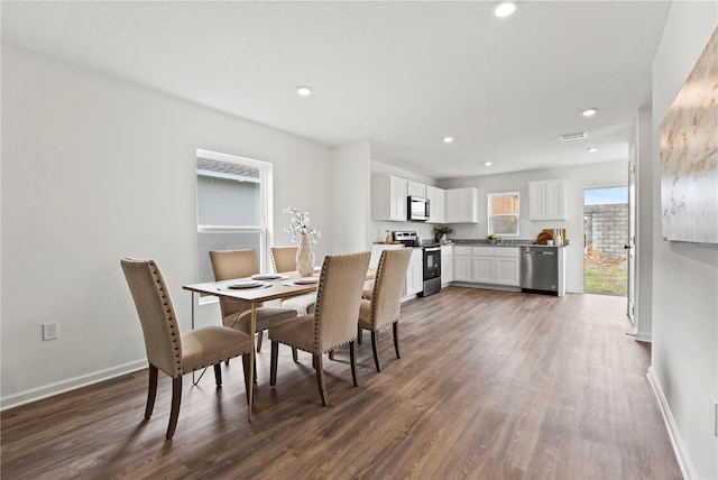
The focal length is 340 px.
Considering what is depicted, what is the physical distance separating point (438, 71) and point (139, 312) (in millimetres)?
2692

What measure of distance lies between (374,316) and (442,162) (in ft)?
13.0

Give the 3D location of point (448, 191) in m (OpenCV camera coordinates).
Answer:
(1.97, -1.08, 7.42)

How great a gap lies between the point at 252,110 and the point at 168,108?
77cm

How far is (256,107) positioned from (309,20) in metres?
1.54

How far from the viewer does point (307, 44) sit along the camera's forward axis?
89.4 inches

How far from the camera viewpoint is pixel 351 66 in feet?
8.43

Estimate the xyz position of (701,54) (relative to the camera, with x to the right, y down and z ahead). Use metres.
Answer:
(1.29, -0.70, 1.27)

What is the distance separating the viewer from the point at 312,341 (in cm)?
227

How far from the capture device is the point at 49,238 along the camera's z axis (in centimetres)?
244

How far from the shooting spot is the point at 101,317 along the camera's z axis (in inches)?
107

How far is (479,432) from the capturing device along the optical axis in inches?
76.4

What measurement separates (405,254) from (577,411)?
1599 millimetres

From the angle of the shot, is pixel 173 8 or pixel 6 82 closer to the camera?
pixel 173 8

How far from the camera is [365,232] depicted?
4555 millimetres

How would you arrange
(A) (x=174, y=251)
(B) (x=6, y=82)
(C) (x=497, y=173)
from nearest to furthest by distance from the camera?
(B) (x=6, y=82), (A) (x=174, y=251), (C) (x=497, y=173)

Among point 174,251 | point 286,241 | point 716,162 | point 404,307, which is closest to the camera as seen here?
point 716,162

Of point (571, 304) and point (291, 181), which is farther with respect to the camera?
point (571, 304)

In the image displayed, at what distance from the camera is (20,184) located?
2.31 m

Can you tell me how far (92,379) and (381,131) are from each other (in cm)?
375

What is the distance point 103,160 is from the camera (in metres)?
2.70

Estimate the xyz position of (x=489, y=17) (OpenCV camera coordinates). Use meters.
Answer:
(0.77, -1.31, 1.99)

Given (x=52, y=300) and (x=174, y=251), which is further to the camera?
(x=174, y=251)
